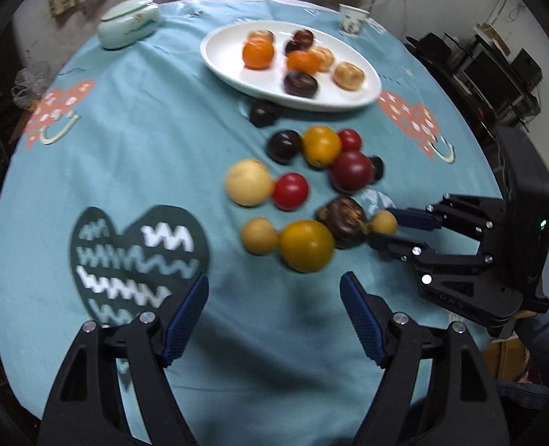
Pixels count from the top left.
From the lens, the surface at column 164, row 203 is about 16.7cm away.
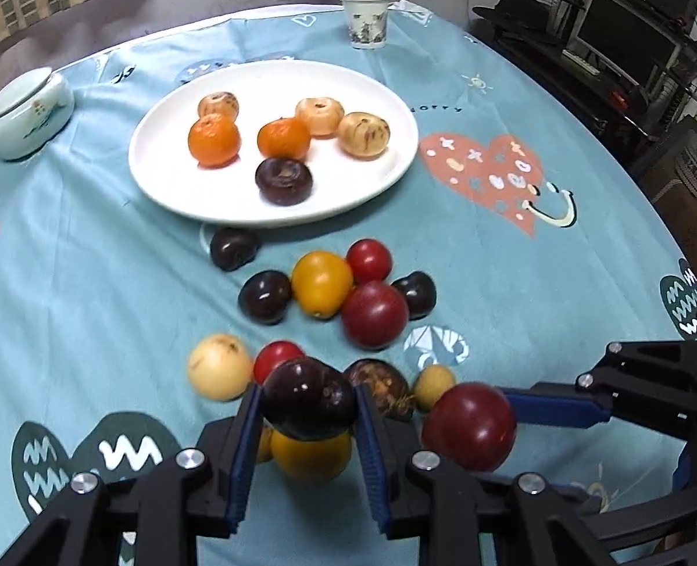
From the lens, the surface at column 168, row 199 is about 22.4cm away.
